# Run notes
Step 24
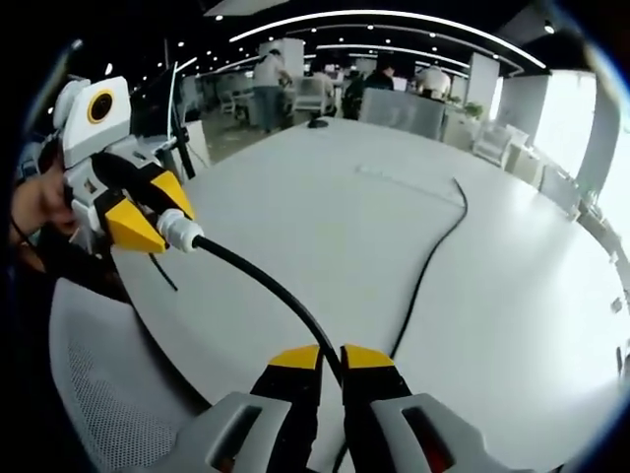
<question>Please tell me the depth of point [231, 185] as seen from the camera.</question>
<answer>0.484 m</answer>
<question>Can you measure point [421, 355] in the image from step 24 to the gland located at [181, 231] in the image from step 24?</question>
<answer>0.273 m</answer>
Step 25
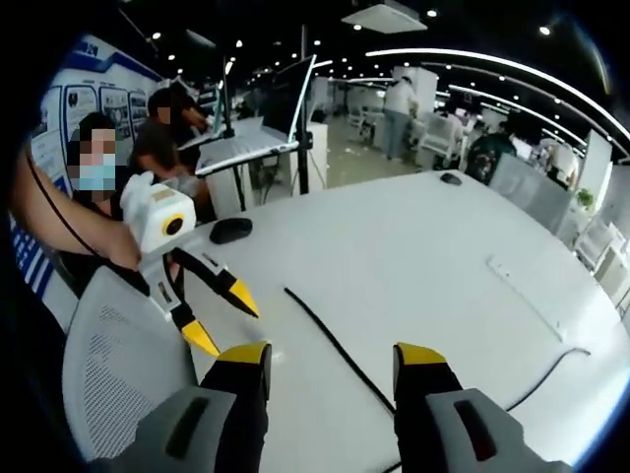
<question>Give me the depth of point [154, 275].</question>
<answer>0.169 m</answer>
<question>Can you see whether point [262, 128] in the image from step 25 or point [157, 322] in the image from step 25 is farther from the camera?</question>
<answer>point [262, 128] in the image from step 25</answer>
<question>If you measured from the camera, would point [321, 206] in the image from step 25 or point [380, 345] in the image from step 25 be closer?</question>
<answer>point [380, 345] in the image from step 25</answer>
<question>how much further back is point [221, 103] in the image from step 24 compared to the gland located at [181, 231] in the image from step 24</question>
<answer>3.447 m</answer>
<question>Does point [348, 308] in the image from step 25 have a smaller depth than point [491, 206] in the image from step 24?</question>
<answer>yep</answer>
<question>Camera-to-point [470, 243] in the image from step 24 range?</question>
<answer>0.349 m</answer>
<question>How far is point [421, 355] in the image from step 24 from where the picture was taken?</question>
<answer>0.214 m</answer>
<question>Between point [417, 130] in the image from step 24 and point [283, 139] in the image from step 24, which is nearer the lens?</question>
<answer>point [283, 139] in the image from step 24</answer>
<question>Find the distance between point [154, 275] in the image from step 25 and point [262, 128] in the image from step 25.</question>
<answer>0.669 m</answer>
